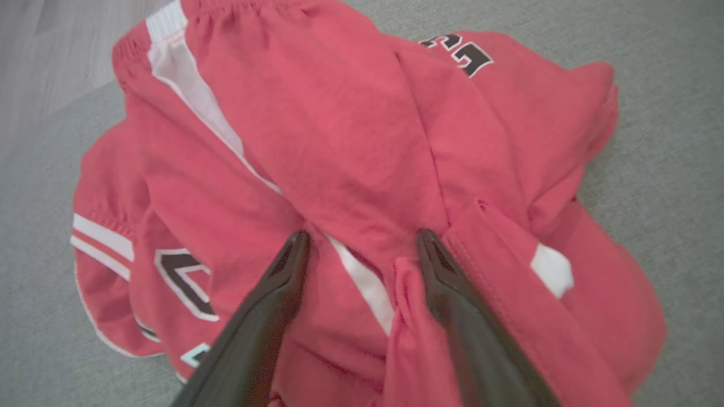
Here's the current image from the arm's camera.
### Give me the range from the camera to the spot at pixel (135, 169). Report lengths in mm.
121 mm.

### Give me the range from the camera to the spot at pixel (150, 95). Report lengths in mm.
104 mm.

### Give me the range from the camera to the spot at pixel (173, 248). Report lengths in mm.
108 mm.

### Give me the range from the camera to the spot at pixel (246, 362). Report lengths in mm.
60 mm.

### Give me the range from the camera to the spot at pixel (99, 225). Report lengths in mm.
135 mm.

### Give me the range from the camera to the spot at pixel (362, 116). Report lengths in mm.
98 mm.

